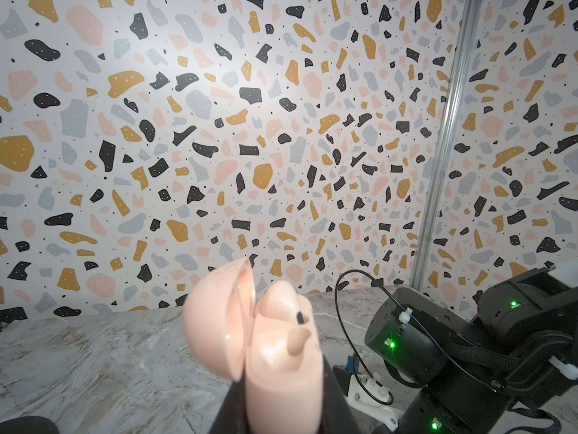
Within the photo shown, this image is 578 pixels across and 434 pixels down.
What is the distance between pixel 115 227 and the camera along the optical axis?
1.867 ft

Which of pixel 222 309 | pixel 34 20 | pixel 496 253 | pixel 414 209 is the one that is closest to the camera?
pixel 222 309

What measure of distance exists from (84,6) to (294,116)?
46.0 cm

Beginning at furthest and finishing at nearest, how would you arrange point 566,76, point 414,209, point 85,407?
1. point 414,209
2. point 566,76
3. point 85,407

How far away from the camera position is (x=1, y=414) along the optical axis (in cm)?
32.5

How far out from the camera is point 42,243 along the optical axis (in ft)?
1.71

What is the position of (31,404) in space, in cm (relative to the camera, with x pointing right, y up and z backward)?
(-37.5, -25.5, -34.2)

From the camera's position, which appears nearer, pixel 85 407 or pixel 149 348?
pixel 85 407

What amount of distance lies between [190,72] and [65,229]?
16.52 inches

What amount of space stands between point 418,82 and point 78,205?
3.183 feet

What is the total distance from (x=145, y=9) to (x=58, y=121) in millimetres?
270

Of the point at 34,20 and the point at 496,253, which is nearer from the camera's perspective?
the point at 34,20

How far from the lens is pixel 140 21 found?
51.2cm

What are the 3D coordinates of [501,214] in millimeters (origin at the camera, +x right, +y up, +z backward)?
(616, 5, -750)

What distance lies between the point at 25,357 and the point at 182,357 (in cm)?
26.7

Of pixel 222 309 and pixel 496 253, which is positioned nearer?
pixel 222 309

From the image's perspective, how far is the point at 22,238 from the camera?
506 millimetres

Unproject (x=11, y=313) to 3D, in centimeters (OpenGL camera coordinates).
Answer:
(-60.1, -19.4, -51.7)

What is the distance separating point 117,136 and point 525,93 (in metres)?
1.03

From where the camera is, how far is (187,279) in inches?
25.75

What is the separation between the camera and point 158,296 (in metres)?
0.63

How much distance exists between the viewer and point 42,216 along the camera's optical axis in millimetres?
513

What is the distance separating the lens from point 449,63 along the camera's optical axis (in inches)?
33.07
